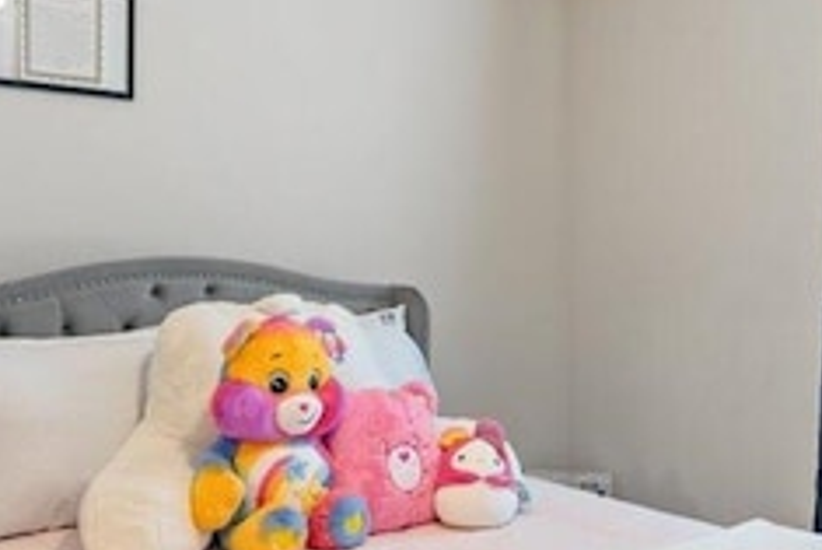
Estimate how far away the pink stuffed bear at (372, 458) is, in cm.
230.3
